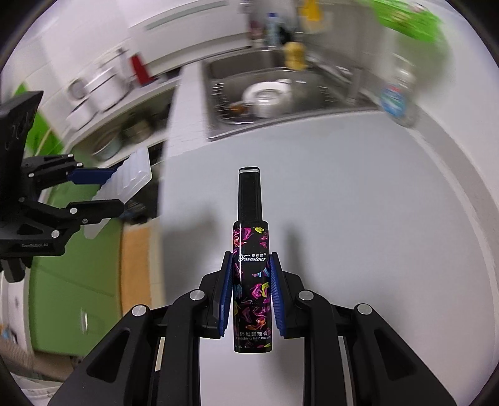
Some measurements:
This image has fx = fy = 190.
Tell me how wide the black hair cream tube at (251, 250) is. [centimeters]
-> 2.2 cm
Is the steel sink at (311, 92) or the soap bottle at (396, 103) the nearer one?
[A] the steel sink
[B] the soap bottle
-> [B]
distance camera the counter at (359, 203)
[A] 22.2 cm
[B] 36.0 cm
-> [A]
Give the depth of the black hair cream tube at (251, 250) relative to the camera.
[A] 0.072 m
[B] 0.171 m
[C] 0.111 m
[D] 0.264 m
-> [C]
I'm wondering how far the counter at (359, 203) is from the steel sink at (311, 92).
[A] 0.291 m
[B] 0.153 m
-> [A]
